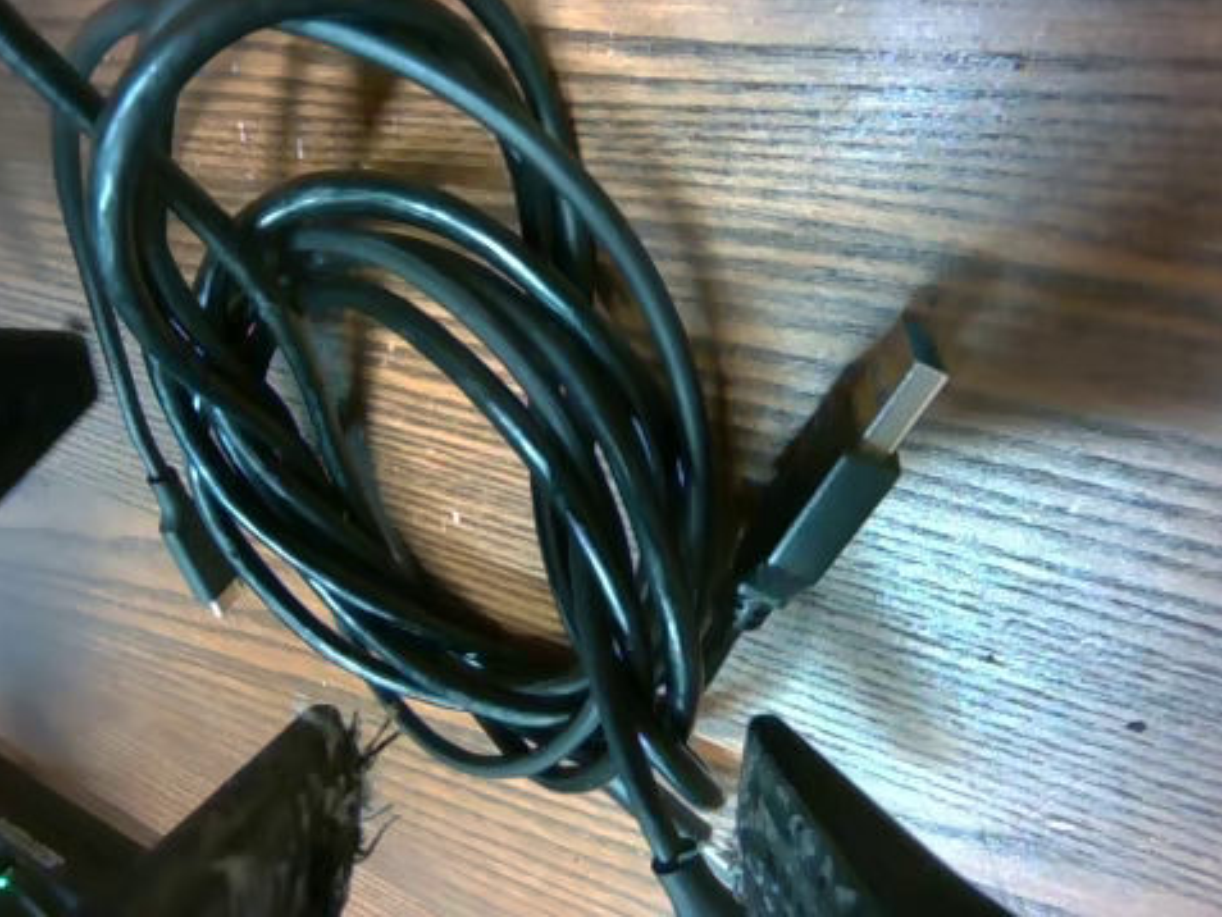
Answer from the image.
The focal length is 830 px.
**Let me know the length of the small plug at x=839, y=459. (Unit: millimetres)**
approximately 41 mm

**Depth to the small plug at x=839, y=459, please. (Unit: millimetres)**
approximately 98 mm

